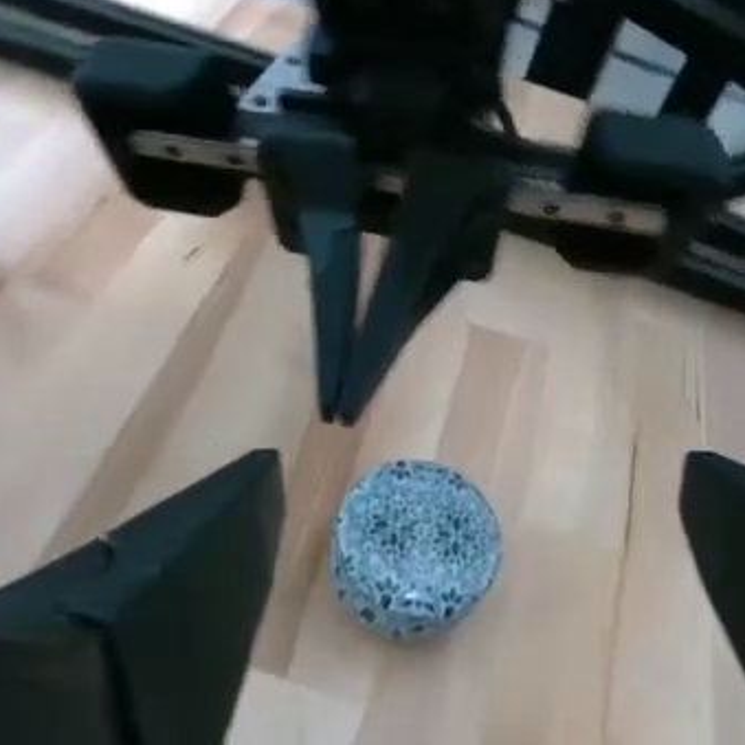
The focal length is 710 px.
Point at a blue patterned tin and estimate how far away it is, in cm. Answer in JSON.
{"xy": [416, 546], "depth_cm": 26.1}
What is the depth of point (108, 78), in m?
0.209
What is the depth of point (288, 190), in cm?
20.8
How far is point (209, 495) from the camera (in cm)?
8.6
